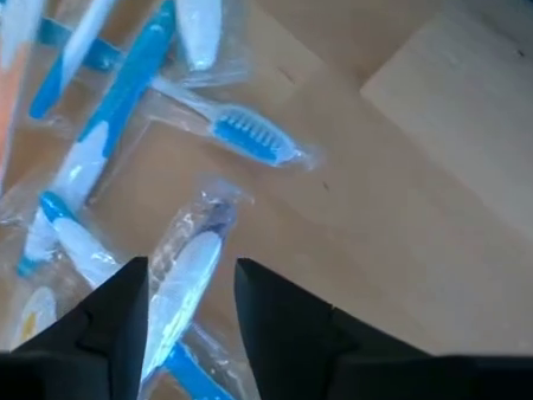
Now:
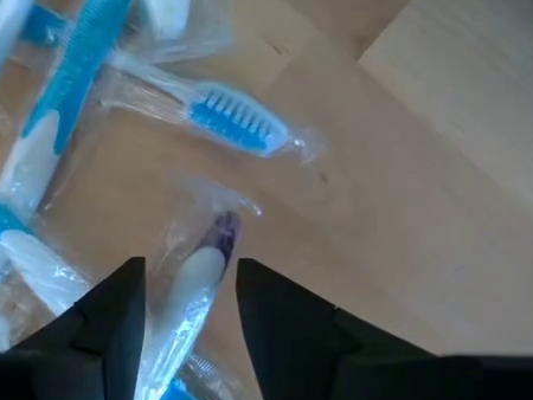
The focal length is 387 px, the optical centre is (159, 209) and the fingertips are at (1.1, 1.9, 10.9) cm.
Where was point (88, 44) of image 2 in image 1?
[136, 70]
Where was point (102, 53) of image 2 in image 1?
[147, 78]
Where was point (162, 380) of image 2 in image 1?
[167, 343]
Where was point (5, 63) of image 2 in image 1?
[71, 83]
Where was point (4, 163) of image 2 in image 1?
[62, 163]
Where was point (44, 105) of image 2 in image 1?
[97, 118]
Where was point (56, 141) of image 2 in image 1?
[104, 146]
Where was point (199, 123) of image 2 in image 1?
[221, 137]
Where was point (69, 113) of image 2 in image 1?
[117, 124]
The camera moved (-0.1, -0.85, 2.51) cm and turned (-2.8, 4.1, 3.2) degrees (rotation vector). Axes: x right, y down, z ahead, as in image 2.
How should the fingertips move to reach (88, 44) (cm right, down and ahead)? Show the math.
In image 1: (136, 70)
Lens distortion: small
Corrected for the turn = (136, 70) rotated by (2.8, -4.1, -3.2) degrees = (99, 49)
Parallax in x = 99 - 88 = 11 px
Pixels from centre = 99 - 159 = -60 px
Depth = (focal length · move right - pixels from centre · move ahead) / parallax = (387 · (-0.1) - (-60) · 2.51) / 11 = (-38.7 - (-150.6)) / 11 = 111.9 / 11 = 10.2 cm
Right of the camera = (x - centre x) · depth / focal length = (88 - 159) · 10.2 / 387 = -1.9 cm
Down from the camera = (y - centre y) · depth / focal length = (44 - 209) · 10.2 / 387 = -4.3 cm
Offset = (right, down, depth) - fingertips = (-1.9, -4.3, 10.2) - (1.1, 1.9, 10.9) = (-3.0, -6.2, -0.7) cm
Between the fingers? no
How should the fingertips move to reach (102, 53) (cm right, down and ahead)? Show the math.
In image 1: (147, 78)
Lens distortion: small
Corrected for the turn = (147, 78) rotated by (2.8, -4.1, -3.2) degrees = (111, 57)
Parallax in x = 111 - 102 = 9 px, too small to triangulate
Estimated depth ≈ 11.1 cm
Right of the camera = (x - centre x) · depth / focal length = (102 - 159) · 11.1 / 387 = -1.6 cm
Down from the camera = (y - centre y) · depth / focal length = (53 - 209) · 11.1 / 387 = -4.5 cm
Offset = (right, down, depth) - fingertips = (-1.6, -4.5, 11.1) - (1.1, 1.9, 10.9) = (-2.7, -6.4, 0.2) cm
Between the fingers? no
